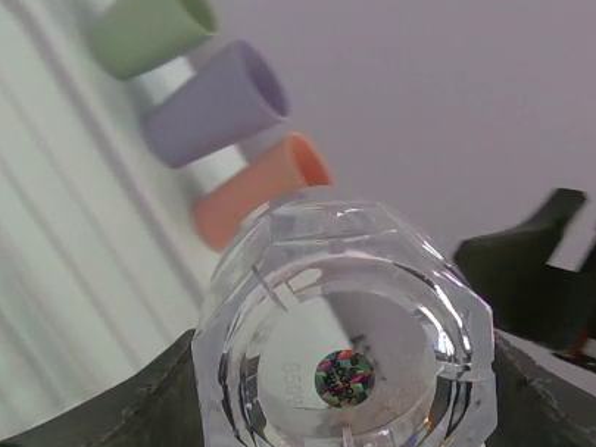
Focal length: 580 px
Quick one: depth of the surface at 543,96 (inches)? I'd say 27.2 in.
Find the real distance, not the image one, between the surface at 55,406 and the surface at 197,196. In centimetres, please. roughly 30.1 cm
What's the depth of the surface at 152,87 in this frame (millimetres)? Somewhere near 645 mm.
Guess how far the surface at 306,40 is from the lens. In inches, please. Roughly 29.7 in.
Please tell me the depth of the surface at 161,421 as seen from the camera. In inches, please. About 3.9 in from the camera.
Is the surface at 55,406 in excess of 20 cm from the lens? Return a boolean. true
